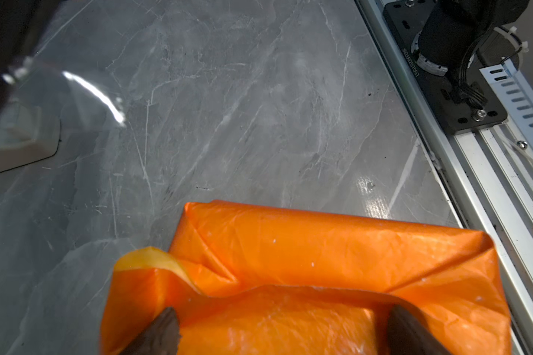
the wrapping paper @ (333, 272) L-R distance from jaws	0.020 m right
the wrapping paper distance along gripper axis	0.014 m
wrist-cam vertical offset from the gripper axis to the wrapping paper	0.009 m up
